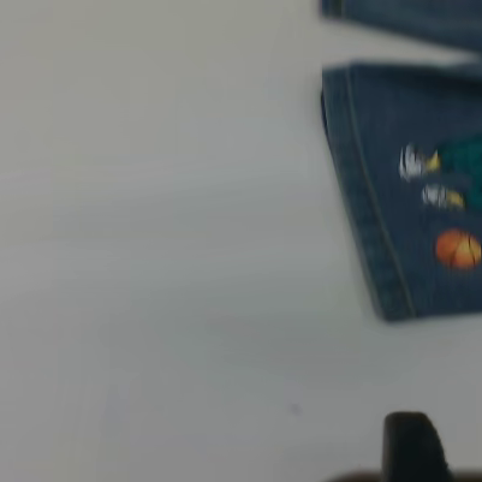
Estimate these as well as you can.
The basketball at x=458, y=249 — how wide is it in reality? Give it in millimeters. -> Probably around 24mm.
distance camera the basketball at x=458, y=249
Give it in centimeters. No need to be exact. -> 40cm from the camera.
